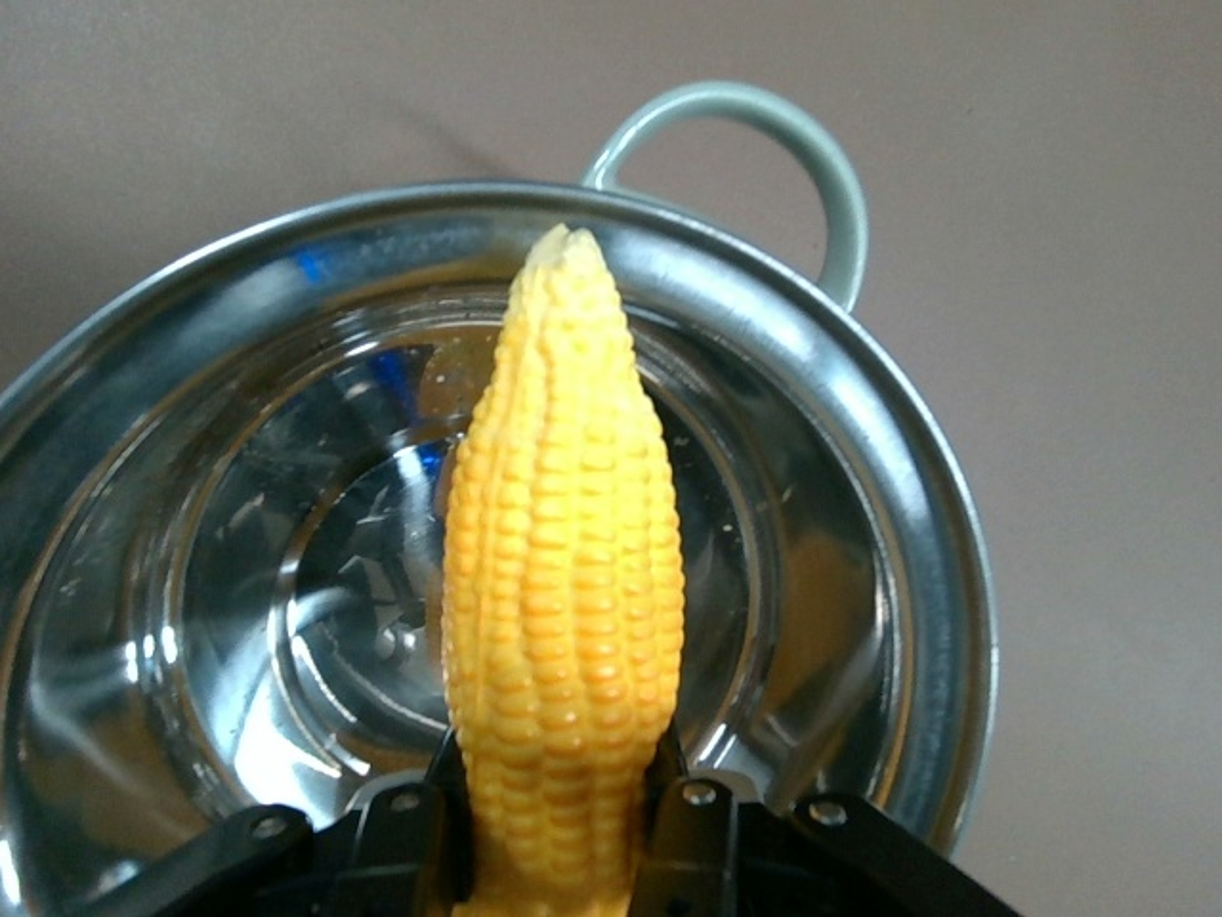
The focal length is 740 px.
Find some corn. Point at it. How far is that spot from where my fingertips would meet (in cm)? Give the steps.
Where the fingertips would meet: at (567, 730), depth ≈ 16.4 cm
Corn: at (558, 575), depth ≈ 11.9 cm
Ahead = object depth - fingertip depth = 11.9 - 16.4 = -4.5 cm
Right of the fingertips ≈ 0.2 cm
Down from the fingertips ≈ -4.1 cm
Distance = √(ahead² + right² + down²) = √((-4.5)² + 0.2² + (-4.1)²) = 6.1 cm
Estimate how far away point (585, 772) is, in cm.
11.9
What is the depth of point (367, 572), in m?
0.25
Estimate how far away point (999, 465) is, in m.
0.34
